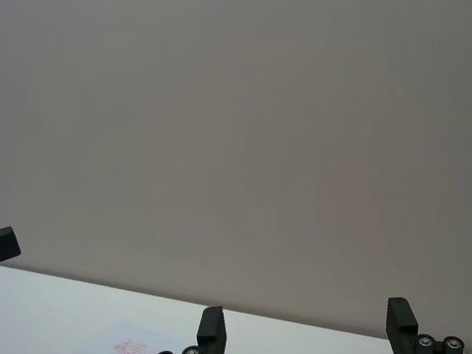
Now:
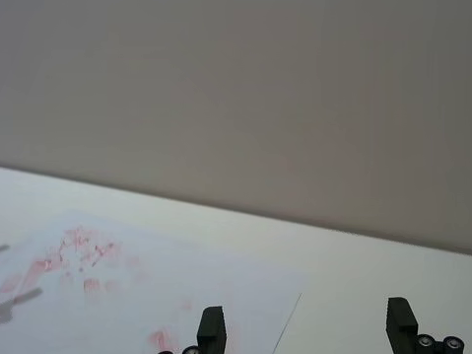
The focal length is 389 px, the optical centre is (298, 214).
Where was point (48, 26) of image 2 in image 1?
[113, 150]
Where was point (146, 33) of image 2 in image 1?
[201, 154]
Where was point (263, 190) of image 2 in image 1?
[310, 298]
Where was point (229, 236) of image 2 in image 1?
[277, 349]
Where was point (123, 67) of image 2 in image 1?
[178, 184]
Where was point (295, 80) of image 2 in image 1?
[343, 194]
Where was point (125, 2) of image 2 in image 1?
[184, 129]
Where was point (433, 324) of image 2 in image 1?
out of view
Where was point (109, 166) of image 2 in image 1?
[157, 273]
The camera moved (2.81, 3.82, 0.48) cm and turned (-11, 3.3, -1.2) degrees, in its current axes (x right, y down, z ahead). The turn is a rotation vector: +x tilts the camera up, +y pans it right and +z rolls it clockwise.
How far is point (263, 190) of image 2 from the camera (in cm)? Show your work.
Match in image 1: (310, 298)
Lens distortion: small
Corrected for the turn = (310, 298) rotated by (11, -3.3, 1.2) degrees = (287, 222)
Shift in y = 222 - 190 = 32 px
Pixels from centre = 222 - 214 = 8 px
Depth = (focal length * move down - pixels from centre * move ahead) / shift = (389 * 3.82 - 8 * 0.48) / 32 = (1485.98 - 3.84) / 32 = 1482.14 / 32 = 46.3 cm
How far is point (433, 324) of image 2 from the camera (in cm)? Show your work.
Match in image 1: out of view, so can't triangulate
Estimated depth: about 35.2 cm
